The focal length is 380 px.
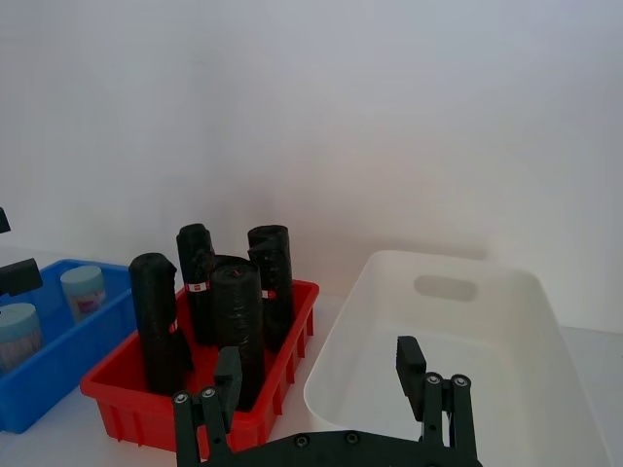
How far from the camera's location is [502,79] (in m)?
0.45

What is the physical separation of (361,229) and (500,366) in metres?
0.25

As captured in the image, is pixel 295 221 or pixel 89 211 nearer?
pixel 295 221

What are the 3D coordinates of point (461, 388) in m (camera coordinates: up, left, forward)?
(-0.057, -0.056, 0.140)

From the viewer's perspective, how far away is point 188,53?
1.797ft

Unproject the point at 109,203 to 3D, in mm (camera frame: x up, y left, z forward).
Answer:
(55, 362, 690)

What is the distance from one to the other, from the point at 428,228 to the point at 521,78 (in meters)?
0.21

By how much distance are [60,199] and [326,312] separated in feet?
1.79

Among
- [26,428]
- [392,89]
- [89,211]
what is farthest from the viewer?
[89,211]

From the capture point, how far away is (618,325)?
517mm

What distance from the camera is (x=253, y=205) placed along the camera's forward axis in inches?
24.09

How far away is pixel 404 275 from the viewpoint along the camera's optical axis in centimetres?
50.9

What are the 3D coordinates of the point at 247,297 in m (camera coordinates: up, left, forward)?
(-0.057, 0.056, 0.346)

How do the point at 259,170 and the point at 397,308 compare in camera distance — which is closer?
the point at 397,308

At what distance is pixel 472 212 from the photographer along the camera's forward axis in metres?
0.52

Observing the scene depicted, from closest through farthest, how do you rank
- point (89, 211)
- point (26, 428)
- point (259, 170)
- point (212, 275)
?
1. point (212, 275)
2. point (26, 428)
3. point (259, 170)
4. point (89, 211)

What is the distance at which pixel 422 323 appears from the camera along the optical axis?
0.52 meters

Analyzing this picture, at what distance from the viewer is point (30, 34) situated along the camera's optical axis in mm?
603

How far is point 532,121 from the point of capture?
45.8 cm

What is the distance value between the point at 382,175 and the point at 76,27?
51.4 cm

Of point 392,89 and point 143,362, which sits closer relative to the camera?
point 143,362

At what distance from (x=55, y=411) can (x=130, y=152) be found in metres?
0.40

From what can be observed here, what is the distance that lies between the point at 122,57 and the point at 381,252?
484 mm
